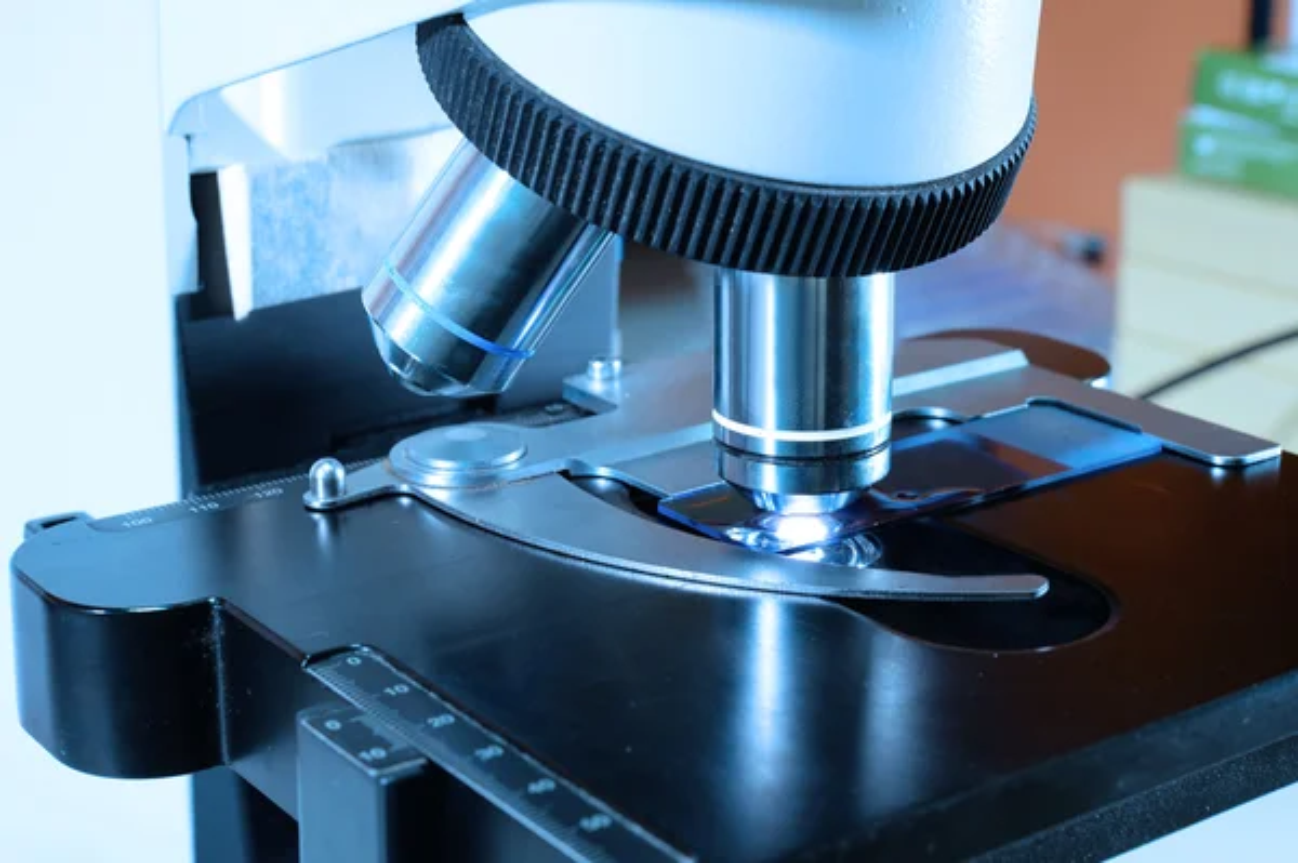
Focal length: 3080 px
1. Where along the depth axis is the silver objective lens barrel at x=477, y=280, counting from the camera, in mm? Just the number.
426
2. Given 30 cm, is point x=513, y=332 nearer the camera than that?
no
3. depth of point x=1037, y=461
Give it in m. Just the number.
0.486
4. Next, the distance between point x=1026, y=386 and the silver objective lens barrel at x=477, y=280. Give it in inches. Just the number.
5.2
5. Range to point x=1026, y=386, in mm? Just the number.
524
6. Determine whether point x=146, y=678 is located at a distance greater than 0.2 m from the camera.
yes
